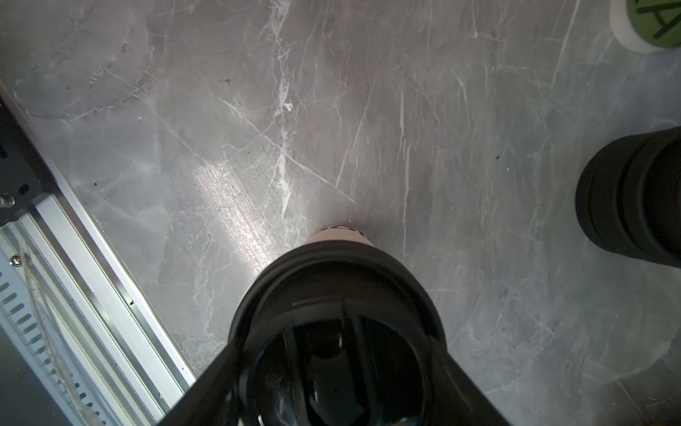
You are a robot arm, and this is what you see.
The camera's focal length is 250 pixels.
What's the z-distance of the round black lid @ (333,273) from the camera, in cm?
8.9

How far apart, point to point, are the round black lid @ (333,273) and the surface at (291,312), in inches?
0.8

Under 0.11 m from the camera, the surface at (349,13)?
No.

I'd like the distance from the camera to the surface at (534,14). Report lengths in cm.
18.9

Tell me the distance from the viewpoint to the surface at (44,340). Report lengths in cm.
22.9

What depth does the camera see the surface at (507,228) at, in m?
0.210

